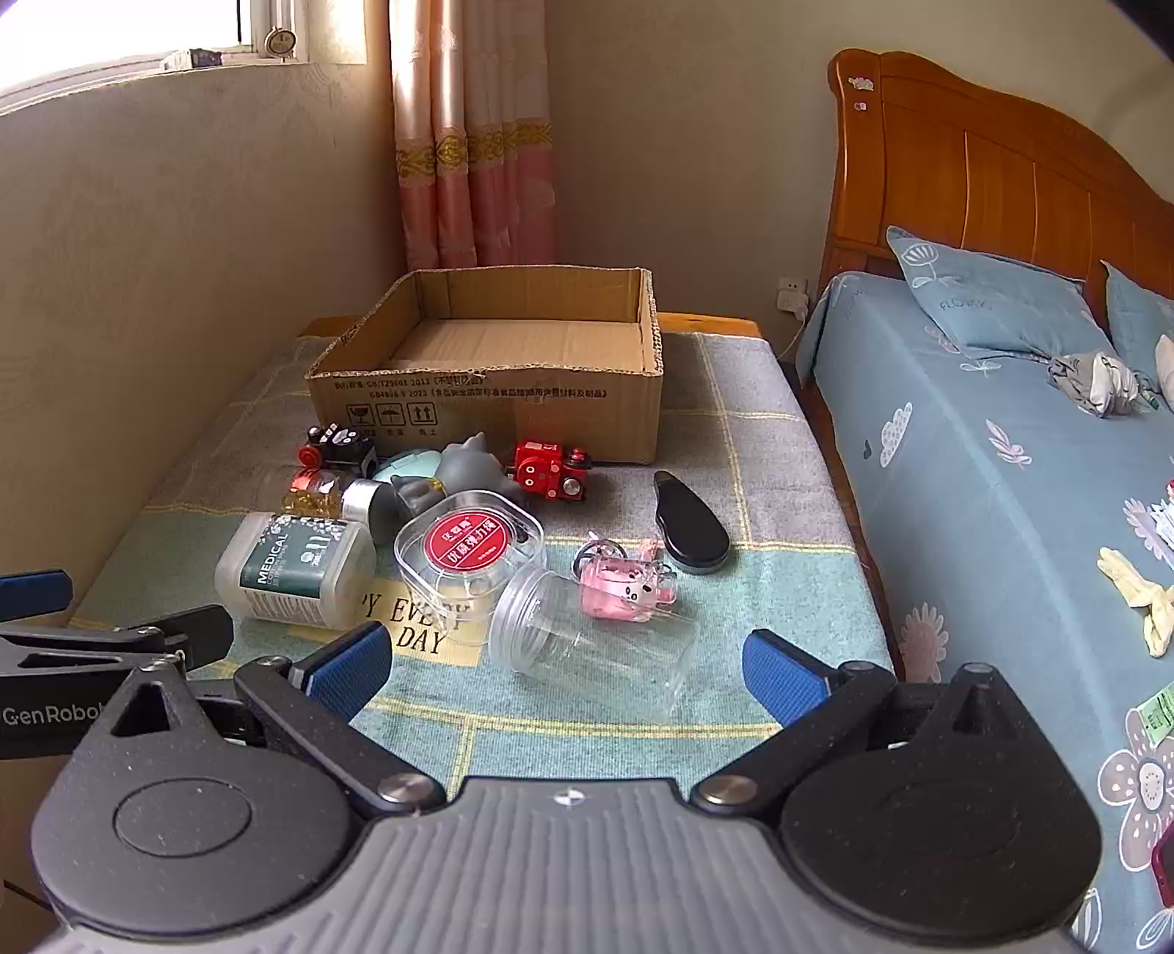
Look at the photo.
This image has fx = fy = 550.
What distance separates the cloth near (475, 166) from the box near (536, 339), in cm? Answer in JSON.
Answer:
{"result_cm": 46.8}
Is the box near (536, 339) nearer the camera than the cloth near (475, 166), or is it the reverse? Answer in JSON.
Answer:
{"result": "box"}
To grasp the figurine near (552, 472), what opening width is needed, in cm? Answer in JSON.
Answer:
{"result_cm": 4.6}
